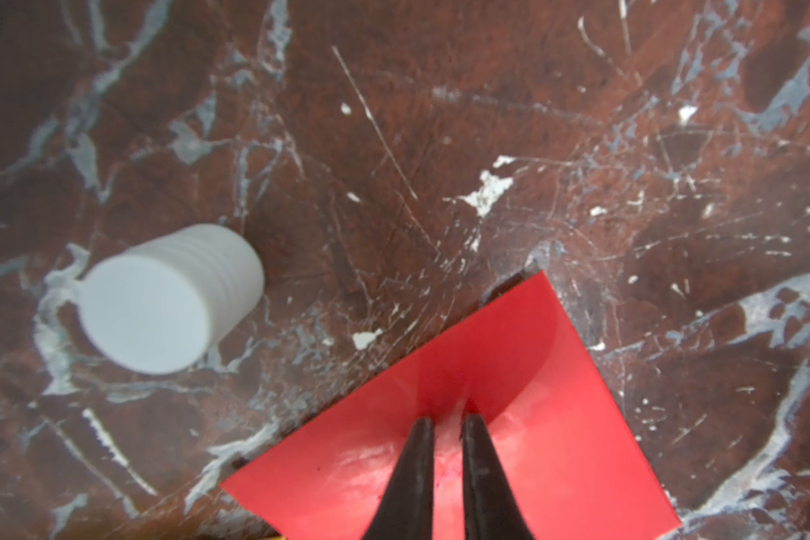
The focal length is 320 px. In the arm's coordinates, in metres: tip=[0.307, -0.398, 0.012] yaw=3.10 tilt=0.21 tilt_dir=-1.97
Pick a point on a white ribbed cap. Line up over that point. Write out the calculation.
White ribbed cap: at (168, 297)
Going straight down, the gripper lands at: (448, 429)
Error right in the picture ≈ -0.053 m
Error up in the picture ≈ 0.051 m
Picture right, in the arm's axes = (cos(yaw), sin(yaw)) = (cos(3.10), sin(3.10)) = (-0.999, 0.042)
Picture up, in the arm's axes = (-sin(yaw), cos(yaw)) = (-0.042, -0.999)
Move = error right * picture right + error up * picture up = -0.053 * (-0.999, 0.042) + 0.051 * (-0.042, -0.999) = (0.051, -0.053) m
Goal = tip + move = (0.307, -0.398) + (0.051, -0.053) = (0.358, -0.451) m
Length of the move = sqrt(0.051^2 + (-0.053)^2) = 0.074 m
Lined up already (within 0.02 m)? 0.074 >= 0.02, so no
